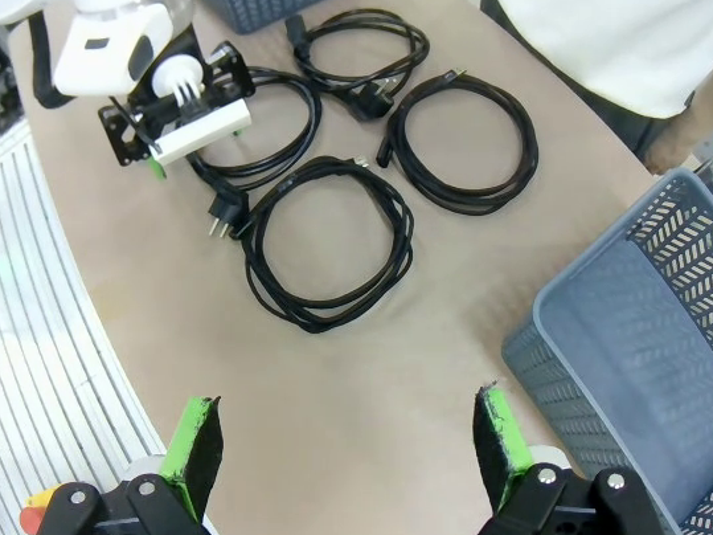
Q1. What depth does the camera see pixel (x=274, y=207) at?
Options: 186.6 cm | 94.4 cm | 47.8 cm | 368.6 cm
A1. 47.8 cm

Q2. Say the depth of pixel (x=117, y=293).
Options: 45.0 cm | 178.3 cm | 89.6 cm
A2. 45.0 cm

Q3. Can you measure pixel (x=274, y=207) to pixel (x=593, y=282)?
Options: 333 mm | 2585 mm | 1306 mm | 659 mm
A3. 333 mm

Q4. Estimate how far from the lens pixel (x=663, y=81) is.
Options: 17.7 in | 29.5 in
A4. 17.7 in

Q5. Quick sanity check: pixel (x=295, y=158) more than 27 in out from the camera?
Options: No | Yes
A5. No

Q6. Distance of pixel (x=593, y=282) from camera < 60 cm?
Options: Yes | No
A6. Yes

